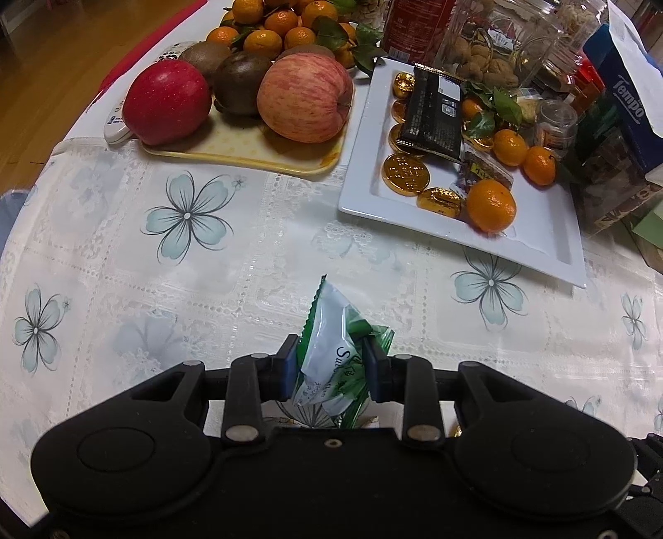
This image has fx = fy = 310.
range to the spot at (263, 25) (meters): 0.28
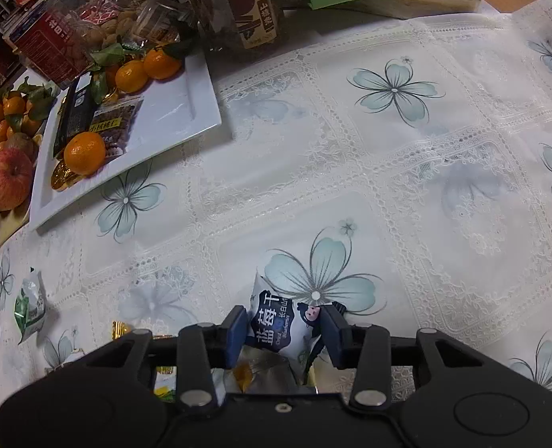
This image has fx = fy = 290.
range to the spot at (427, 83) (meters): 0.22
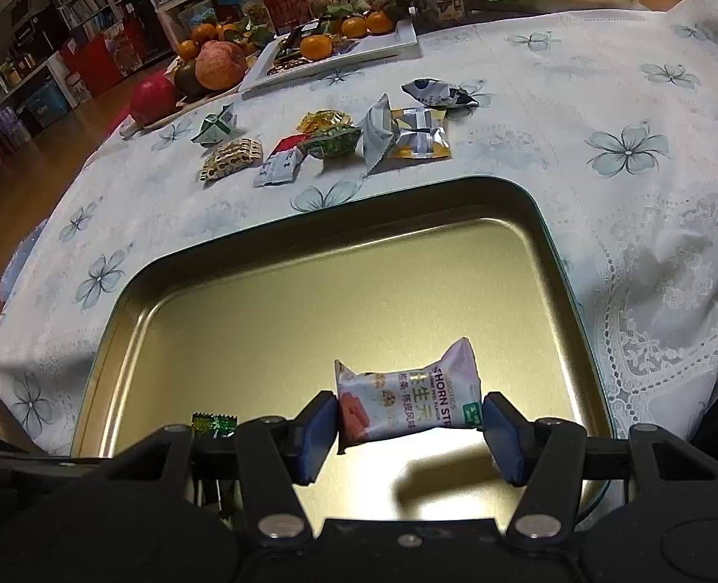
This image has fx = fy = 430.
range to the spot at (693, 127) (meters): 0.29
